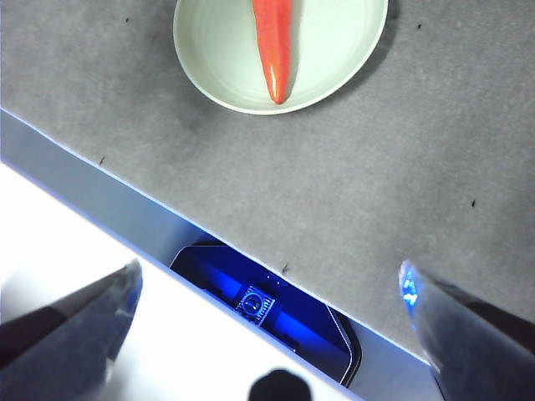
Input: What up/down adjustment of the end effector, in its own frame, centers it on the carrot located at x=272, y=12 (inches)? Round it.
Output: up by 4in
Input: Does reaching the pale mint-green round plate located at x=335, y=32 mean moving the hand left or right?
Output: right
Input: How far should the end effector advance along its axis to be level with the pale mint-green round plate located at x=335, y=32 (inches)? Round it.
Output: approx. 11in
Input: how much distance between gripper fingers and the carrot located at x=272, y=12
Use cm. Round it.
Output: approx. 29cm
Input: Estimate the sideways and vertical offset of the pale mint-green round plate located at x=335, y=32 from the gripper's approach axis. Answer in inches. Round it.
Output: right by 2in and up by 4in
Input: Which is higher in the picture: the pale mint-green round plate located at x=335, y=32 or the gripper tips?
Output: the pale mint-green round plate located at x=335, y=32
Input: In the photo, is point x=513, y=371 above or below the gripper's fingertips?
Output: below
